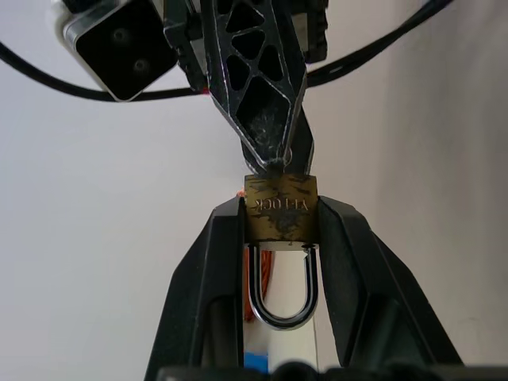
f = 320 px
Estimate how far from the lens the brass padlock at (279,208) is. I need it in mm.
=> 90 millimetres or so.
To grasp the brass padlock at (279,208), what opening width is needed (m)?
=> Approximately 0.021 metres.
